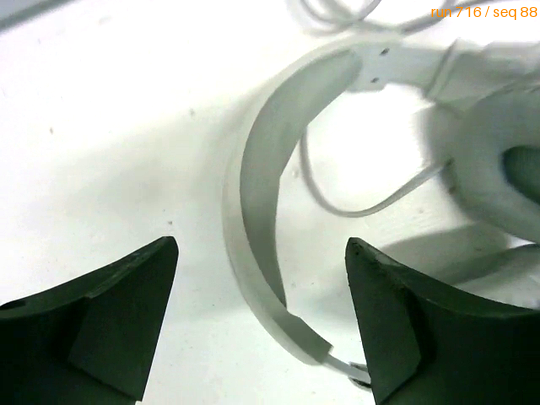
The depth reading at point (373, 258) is 11.0 centimeters.
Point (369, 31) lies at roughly 21.1 centimeters from the camera.
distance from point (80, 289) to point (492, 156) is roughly 20.9 centimeters
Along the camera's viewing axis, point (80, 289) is 8.7 centimeters out.
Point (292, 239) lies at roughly 23.8 centimeters from the camera.
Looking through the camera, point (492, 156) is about 18.6 centimeters away.
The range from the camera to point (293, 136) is 22.1 centimeters.
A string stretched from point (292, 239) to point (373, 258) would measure 12.9 centimeters.
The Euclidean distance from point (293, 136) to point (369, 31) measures 8.3 centimeters.
